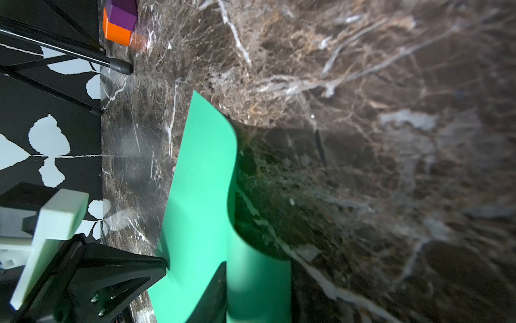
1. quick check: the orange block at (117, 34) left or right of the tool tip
The answer is left.
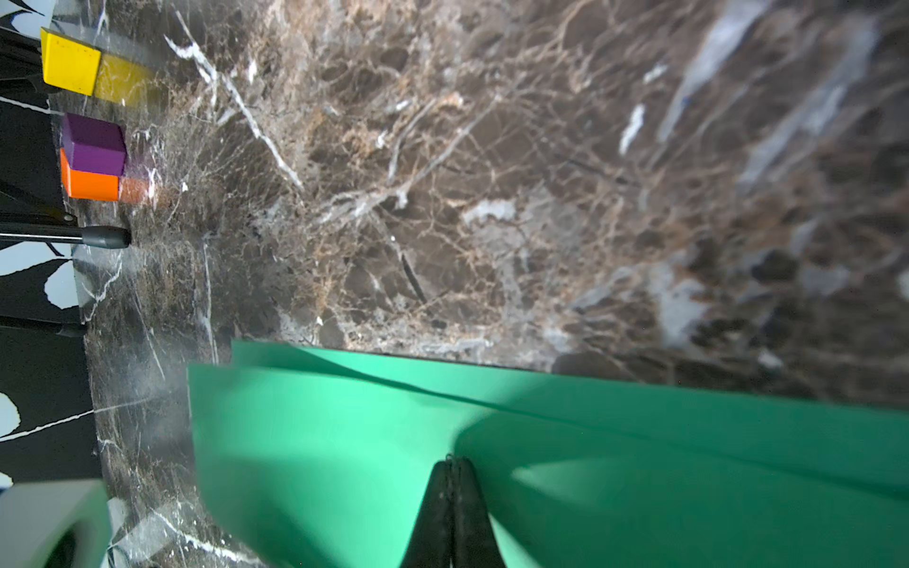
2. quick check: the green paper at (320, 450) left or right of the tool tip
The answer is left.
